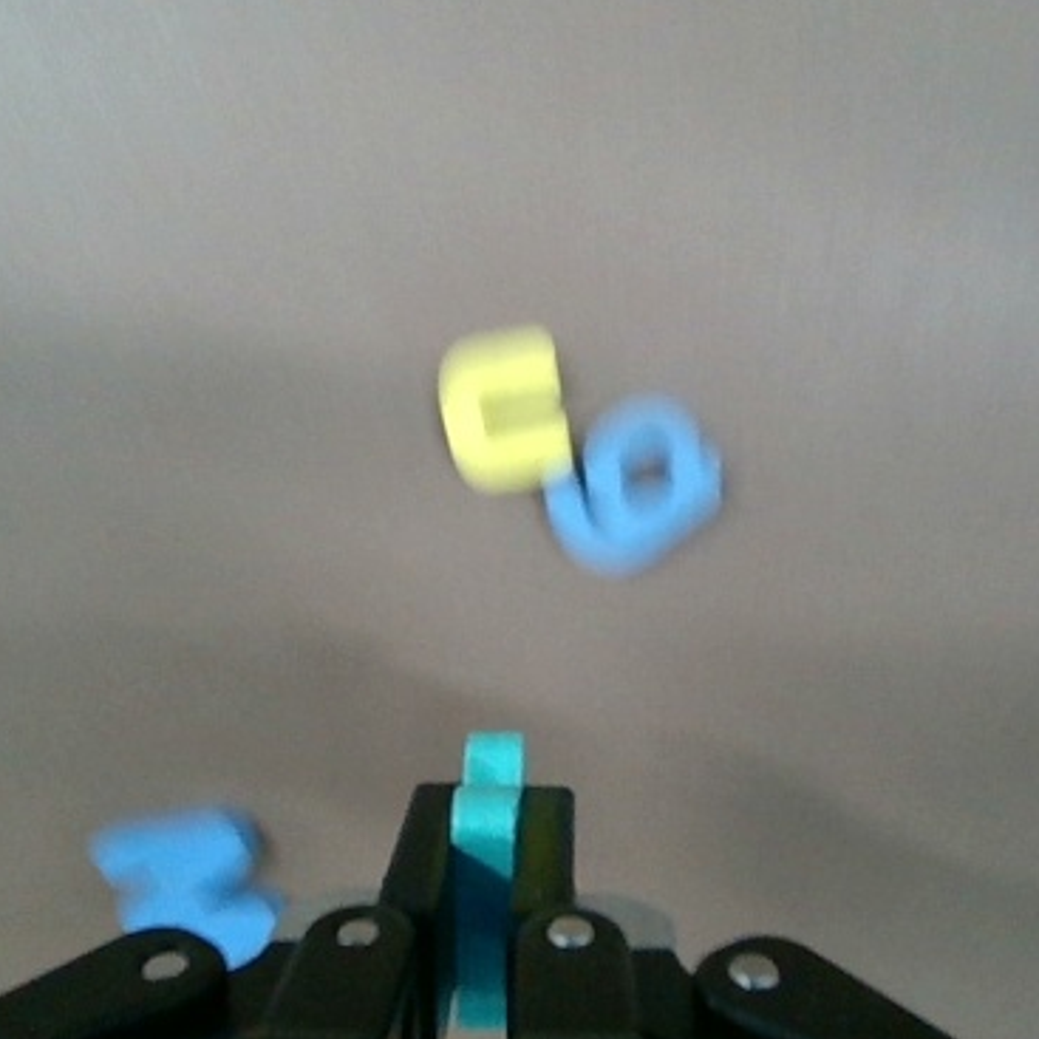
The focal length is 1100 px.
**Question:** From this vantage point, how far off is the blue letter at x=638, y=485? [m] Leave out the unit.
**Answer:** 0.219

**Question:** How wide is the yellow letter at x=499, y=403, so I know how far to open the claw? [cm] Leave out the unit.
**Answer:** 2.5

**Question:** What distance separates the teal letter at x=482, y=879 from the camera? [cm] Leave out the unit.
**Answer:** 13.9

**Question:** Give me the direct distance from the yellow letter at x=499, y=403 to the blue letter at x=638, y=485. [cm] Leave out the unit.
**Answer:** 3.2

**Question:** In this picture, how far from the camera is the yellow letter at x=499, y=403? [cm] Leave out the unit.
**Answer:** 21.6

